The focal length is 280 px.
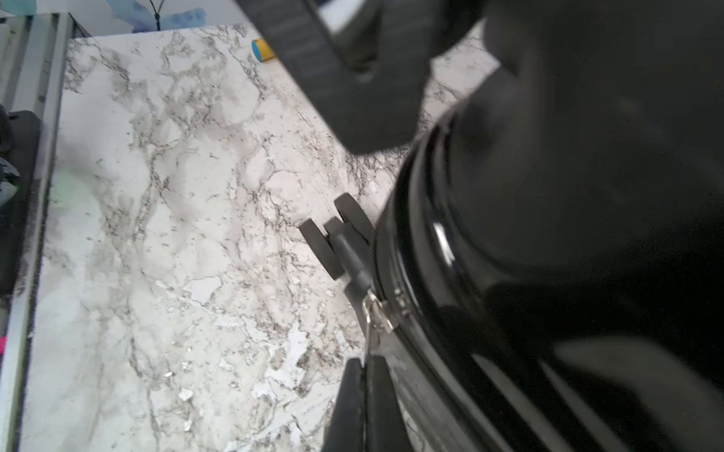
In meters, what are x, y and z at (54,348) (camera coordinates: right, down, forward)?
(-0.228, 0.085, 0.205)

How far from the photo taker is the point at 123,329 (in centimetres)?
21.6

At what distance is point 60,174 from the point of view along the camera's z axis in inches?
10.64

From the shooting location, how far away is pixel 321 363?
224 mm

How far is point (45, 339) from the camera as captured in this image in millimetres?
207

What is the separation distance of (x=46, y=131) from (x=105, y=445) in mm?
305

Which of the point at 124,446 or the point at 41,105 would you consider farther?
the point at 41,105

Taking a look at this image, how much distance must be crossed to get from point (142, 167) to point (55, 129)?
0.368 feet

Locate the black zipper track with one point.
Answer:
(392, 237)

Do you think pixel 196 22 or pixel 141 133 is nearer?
pixel 141 133

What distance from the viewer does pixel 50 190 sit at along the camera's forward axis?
0.855 feet

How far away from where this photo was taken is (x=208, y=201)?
0.276 metres

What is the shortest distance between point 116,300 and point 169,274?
41 millimetres

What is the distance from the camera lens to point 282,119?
0.342 metres

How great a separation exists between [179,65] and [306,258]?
0.319 metres

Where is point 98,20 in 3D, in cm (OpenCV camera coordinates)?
(-39.6, -28.7, 40.1)

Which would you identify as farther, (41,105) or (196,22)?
(196,22)

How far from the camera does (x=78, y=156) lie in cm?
28.2
